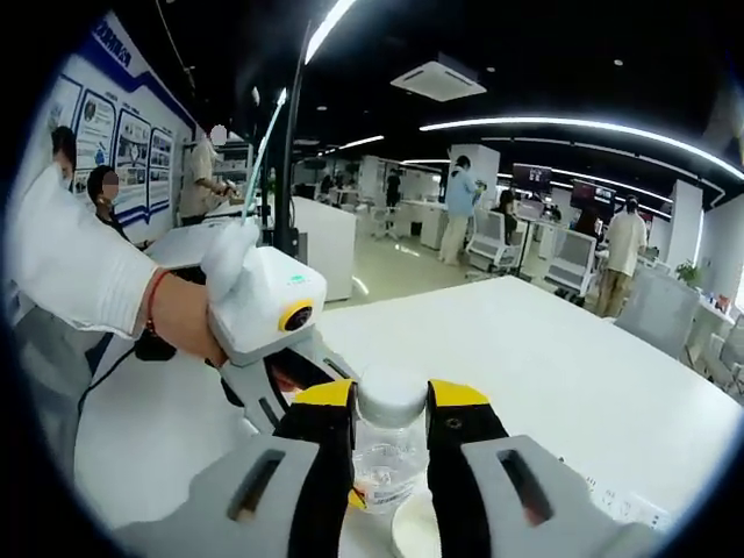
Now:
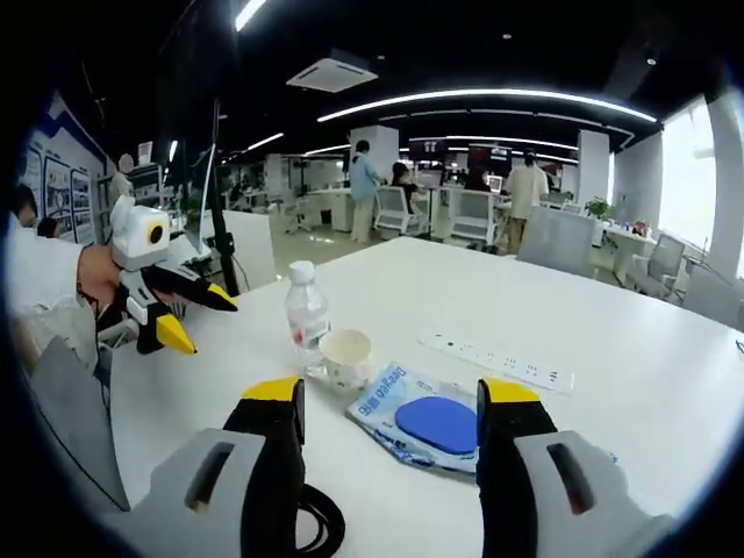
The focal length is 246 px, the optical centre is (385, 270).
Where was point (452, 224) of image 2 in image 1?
[548, 266]
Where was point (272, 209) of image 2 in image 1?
[362, 210]
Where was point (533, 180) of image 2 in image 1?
[632, 231]
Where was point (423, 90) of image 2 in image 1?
[529, 113]
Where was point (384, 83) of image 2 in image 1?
[490, 99]
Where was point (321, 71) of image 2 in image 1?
[428, 75]
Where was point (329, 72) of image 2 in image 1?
[436, 78]
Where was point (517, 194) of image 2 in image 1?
[615, 244]
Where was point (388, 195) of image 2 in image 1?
[487, 221]
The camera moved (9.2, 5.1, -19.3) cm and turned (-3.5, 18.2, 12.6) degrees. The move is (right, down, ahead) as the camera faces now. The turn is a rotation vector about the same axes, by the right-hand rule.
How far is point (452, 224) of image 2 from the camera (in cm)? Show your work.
Match in image 1: (548, 266)
Lens distortion: too large to triangulate
Depth: about 258.6 cm
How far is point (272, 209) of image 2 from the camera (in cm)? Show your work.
Match in image 1: (362, 210)
Lens distortion: too large to triangulate
Depth: about 452.0 cm
